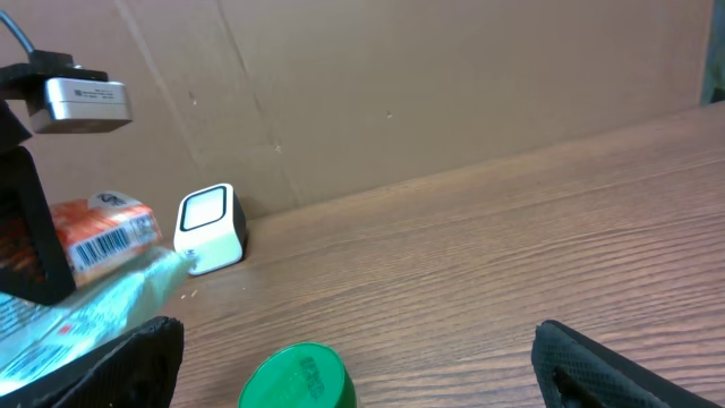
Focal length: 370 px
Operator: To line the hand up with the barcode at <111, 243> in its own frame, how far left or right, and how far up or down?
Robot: 0.153 m to the left; 0.045 m down
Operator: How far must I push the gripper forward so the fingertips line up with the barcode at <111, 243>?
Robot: 0.121 m
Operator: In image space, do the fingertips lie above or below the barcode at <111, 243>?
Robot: below
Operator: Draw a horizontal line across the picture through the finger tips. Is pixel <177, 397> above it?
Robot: no
